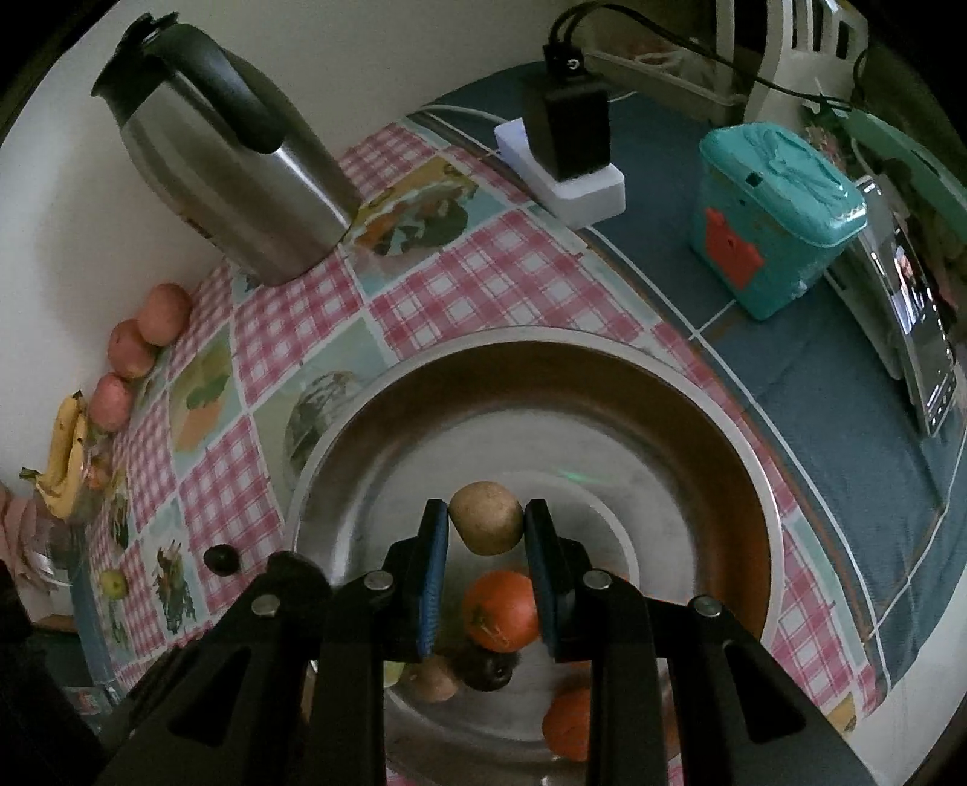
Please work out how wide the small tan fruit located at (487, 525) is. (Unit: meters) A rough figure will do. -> approximately 0.02 meters
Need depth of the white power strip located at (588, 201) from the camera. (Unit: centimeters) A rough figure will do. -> approximately 19 centimeters
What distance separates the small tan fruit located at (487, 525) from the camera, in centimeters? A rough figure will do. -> approximately 11 centimeters
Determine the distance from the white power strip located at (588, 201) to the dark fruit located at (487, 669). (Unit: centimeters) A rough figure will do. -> approximately 25 centimeters
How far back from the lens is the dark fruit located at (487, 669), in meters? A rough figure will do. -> approximately 0.13 meters
